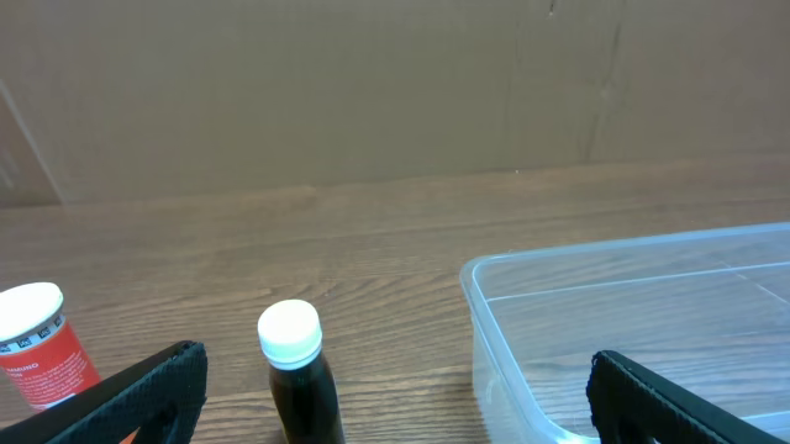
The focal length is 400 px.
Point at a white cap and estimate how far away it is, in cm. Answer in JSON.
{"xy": [289, 324], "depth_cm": 19.0}
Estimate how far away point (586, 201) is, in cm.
52.9
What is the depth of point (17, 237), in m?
0.50
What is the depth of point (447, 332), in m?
0.33
